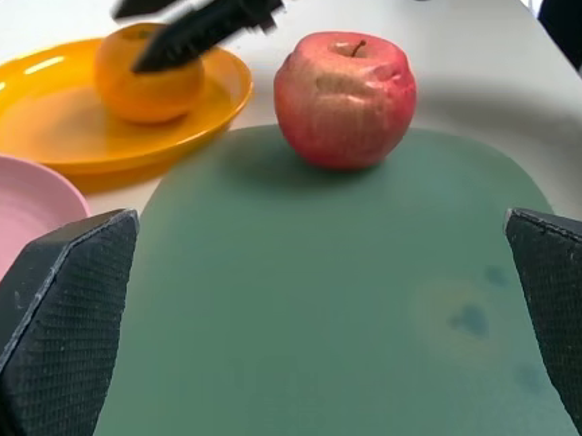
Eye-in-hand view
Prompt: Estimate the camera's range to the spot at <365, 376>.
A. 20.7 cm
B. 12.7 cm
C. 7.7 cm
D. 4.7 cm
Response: A

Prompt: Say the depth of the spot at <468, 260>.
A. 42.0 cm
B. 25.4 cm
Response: B

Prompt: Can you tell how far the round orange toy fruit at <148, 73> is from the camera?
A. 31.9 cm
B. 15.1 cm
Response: A

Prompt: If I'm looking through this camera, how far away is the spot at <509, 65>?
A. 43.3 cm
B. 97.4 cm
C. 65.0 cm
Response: A

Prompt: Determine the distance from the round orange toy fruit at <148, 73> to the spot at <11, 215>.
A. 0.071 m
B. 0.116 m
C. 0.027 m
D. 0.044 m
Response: B

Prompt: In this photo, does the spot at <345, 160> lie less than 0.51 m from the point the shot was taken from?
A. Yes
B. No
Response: A

